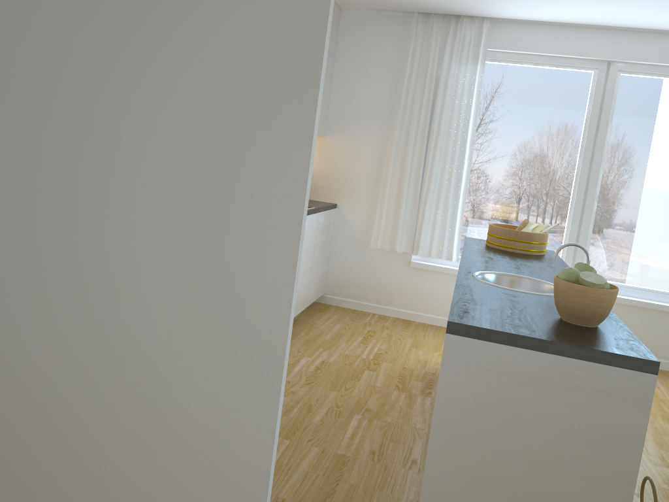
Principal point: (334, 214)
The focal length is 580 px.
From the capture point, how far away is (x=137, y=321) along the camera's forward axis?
1.02 meters

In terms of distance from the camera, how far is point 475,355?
176 centimetres

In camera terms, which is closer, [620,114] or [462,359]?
[462,359]

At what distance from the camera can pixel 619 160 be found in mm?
4852

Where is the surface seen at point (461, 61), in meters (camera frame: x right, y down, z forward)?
(1.08, -1.30, 4.93)

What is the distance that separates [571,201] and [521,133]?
726mm

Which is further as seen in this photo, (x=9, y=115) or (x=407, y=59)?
(x=407, y=59)

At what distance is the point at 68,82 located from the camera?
3.34 ft

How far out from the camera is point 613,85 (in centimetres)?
479

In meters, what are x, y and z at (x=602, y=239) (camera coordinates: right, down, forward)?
(2.28, 0.21, 4.93)

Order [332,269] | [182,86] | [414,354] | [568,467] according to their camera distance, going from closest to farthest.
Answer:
[182,86] → [568,467] → [414,354] → [332,269]

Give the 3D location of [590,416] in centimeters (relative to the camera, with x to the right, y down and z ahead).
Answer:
(75, 59, 170)

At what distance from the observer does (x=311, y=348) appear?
4.17m

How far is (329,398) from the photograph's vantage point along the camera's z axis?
11.1 ft

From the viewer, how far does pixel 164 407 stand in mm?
1016

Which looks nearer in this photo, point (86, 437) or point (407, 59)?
point (86, 437)

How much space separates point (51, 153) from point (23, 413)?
0.49 metres

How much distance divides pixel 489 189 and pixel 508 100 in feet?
2.58

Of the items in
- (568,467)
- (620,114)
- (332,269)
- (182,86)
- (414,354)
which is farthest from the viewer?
(332,269)

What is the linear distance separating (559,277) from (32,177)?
64.7 inches

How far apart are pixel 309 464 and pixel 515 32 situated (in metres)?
3.87

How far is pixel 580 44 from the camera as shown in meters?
4.77

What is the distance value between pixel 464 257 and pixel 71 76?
2.43m
